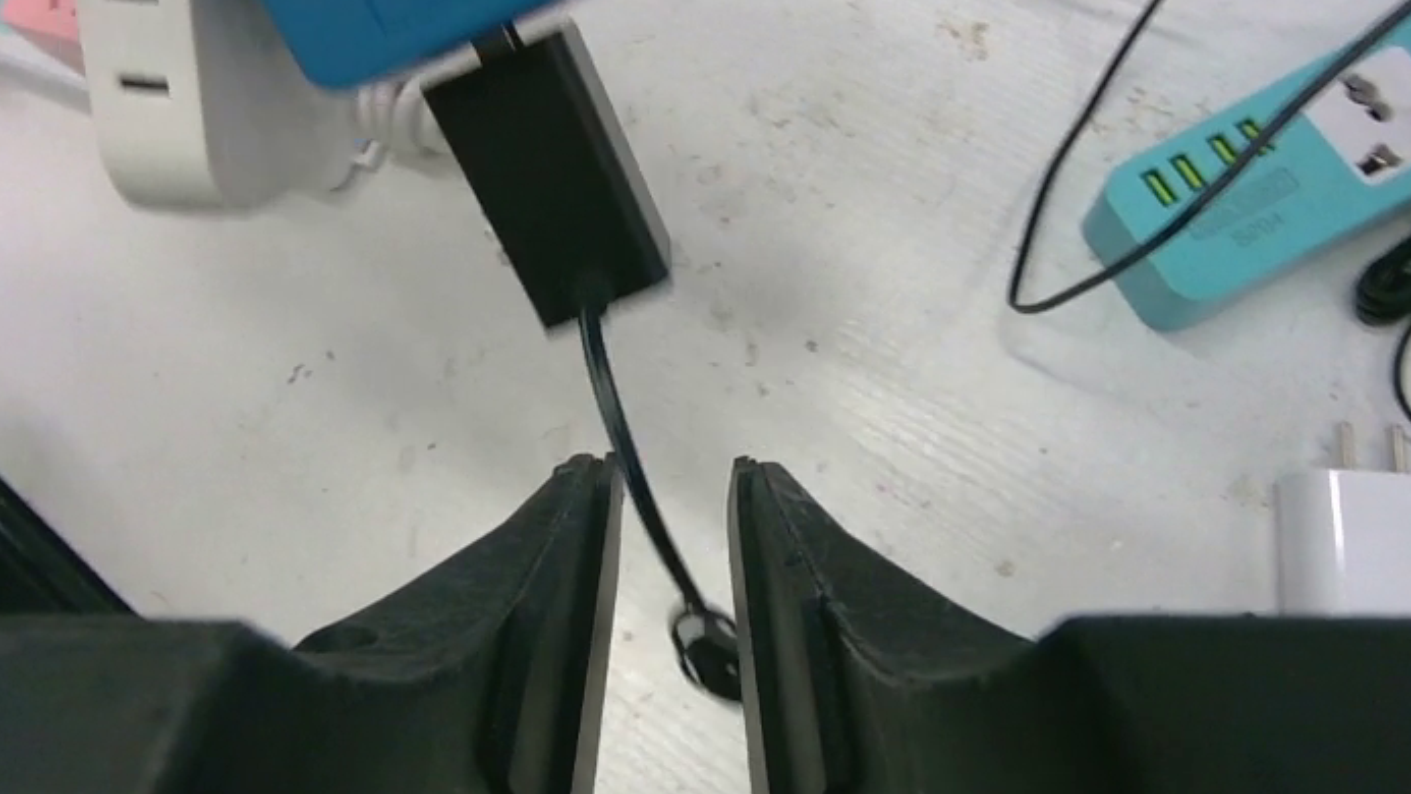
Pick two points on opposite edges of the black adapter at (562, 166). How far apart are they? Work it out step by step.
Real size: about 2.6 cm
Edges: (479, 202), (623, 140)
Apparent size = sqrt((623 - 479)^2 + (202 - 140)^2) = 157 px
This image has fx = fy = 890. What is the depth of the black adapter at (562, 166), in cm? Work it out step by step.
Distance = focal length * real size / apparent size = 890 * 2.6 / 157 = 14.7 cm
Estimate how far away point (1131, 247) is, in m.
0.265
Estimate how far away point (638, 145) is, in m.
0.338
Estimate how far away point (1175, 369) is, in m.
0.277
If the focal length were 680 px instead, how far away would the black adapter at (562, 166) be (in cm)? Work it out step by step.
Distance = focal length * real size / apparent size = 680 * 2.6 / 157 = 11.3 cm
